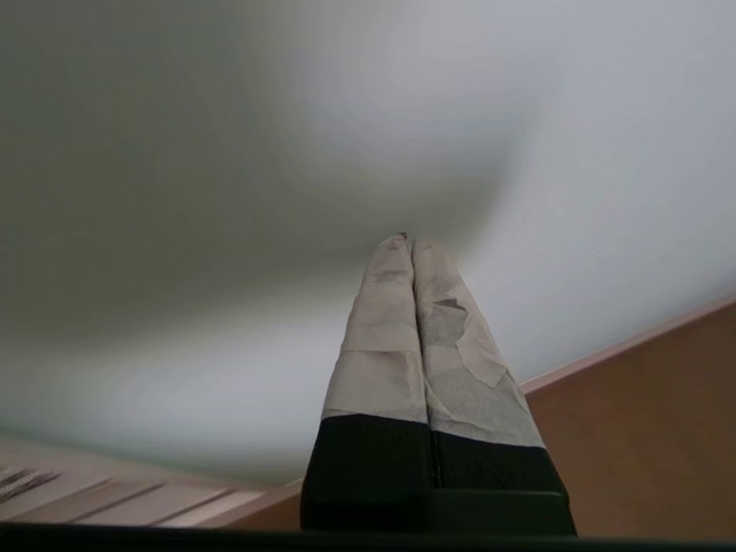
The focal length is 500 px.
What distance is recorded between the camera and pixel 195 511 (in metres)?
0.62

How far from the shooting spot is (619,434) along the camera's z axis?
759mm

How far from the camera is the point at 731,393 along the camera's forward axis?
800 millimetres

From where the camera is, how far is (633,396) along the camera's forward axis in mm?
784

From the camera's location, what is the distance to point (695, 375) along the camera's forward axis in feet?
2.63

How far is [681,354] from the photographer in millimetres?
813

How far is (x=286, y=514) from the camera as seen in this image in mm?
672

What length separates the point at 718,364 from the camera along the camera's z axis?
809 mm
